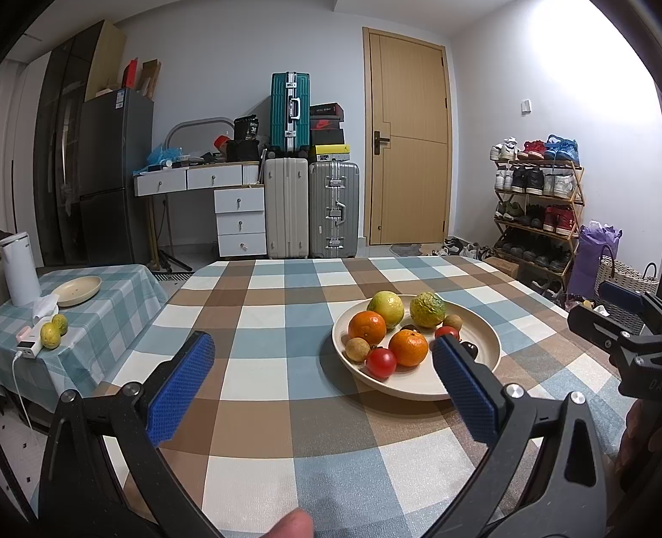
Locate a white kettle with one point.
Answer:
(19, 270)

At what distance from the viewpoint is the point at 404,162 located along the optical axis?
2377 millimetres

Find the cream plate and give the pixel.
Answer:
[479, 331]

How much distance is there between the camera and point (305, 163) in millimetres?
1691

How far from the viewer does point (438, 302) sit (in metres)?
0.320

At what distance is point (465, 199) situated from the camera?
246.6cm

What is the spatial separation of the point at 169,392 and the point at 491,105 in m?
2.786

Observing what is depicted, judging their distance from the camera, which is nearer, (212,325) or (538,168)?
(212,325)

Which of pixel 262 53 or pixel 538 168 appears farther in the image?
pixel 262 53

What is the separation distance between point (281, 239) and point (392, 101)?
1.741 metres

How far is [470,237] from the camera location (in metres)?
2.445

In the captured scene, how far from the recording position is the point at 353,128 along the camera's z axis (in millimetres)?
2164

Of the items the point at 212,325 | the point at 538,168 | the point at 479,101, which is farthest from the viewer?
the point at 479,101

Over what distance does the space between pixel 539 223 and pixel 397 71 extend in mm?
1965

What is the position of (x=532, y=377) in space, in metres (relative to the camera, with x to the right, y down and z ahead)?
(0.233, 0.128, 0.217)

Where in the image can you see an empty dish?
(77, 291)

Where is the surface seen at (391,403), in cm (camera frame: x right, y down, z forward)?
(5.7, 12.5, 21.6)

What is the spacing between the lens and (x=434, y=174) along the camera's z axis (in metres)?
2.488

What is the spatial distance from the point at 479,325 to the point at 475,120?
267.3cm

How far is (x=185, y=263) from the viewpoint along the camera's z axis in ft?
6.200
